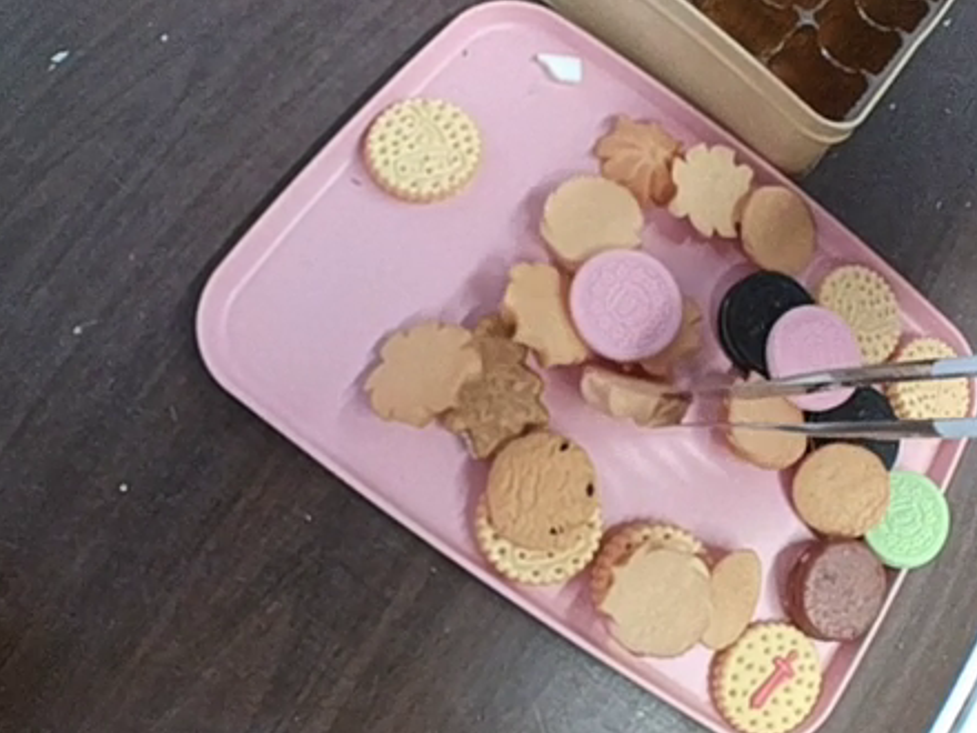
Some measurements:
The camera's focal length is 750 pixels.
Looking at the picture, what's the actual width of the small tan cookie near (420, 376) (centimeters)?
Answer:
4.3 centimeters
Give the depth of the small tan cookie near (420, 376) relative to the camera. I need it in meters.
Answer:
0.267 meters
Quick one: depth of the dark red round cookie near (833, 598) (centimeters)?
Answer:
28.5 centimeters
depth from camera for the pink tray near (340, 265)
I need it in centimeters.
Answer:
28.5 centimeters
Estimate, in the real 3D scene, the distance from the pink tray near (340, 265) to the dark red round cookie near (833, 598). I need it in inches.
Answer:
9.4 inches
